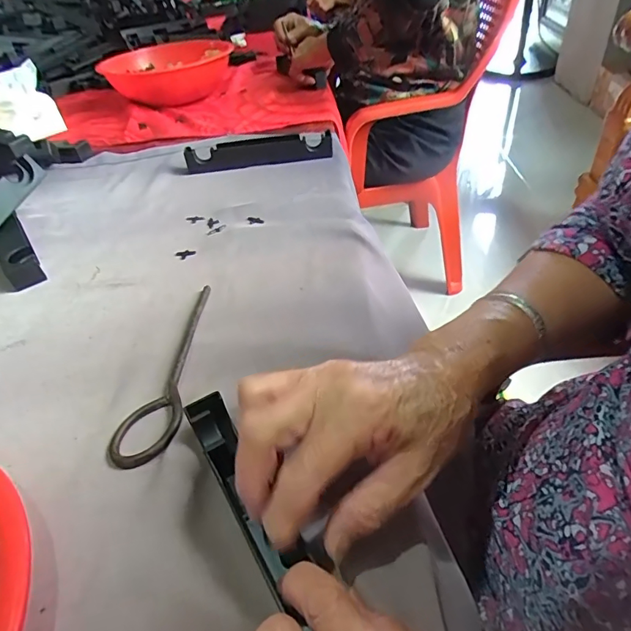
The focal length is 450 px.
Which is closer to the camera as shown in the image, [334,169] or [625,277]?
[625,277]

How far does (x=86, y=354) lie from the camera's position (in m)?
0.370

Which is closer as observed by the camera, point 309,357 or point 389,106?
point 309,357

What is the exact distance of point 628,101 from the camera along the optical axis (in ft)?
3.528

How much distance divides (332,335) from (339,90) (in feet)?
2.610

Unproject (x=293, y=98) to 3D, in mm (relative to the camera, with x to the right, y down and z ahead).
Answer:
(-40, -397, 827)

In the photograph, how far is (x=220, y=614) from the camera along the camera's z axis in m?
0.219

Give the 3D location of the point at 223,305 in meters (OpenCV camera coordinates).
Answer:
(-0.081, -0.009, 0.398)

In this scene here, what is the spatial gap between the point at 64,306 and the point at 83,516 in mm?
224

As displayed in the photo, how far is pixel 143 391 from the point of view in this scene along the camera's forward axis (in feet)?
1.103

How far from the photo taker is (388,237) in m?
1.488

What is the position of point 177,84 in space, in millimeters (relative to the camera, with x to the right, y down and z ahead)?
(-239, -398, 781)

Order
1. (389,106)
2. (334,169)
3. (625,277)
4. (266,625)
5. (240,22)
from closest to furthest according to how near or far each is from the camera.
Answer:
(266,625), (625,277), (334,169), (389,106), (240,22)

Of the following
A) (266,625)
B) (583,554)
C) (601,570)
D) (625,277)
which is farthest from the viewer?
(625,277)

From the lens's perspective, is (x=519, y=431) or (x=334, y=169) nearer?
(x=519, y=431)

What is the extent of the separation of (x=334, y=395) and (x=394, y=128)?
80.4 centimetres

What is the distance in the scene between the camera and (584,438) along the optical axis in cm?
27.9

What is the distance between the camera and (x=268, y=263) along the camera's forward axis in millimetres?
437

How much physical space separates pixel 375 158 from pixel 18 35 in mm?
834

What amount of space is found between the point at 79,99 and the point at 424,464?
100.2 centimetres

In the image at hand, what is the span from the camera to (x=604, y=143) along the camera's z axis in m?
1.113

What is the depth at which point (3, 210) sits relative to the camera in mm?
496

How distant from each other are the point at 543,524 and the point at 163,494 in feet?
0.733
